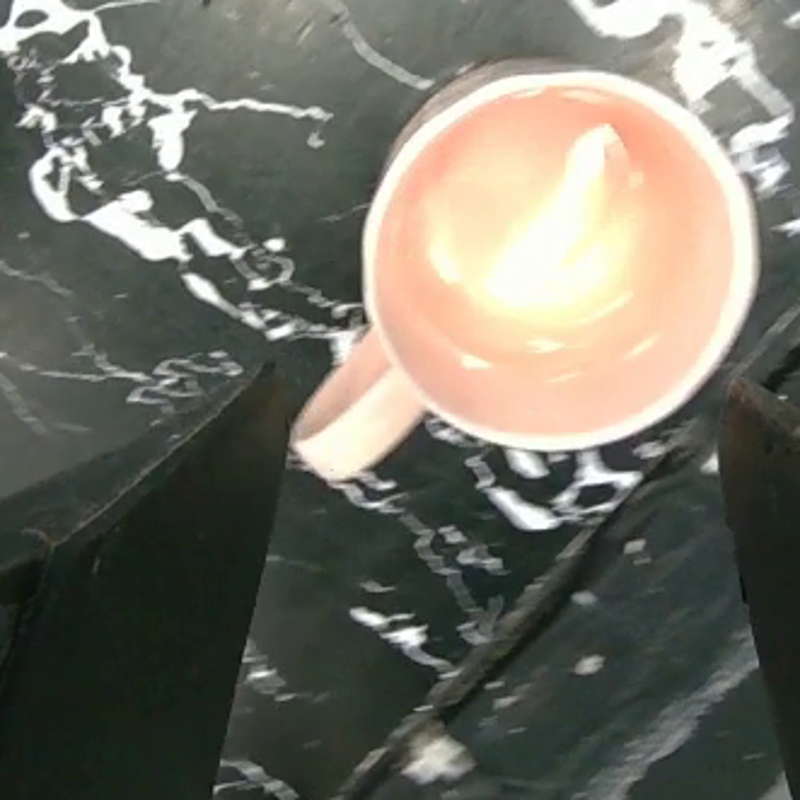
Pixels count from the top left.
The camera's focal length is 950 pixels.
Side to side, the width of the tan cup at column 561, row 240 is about 3.4 inches.
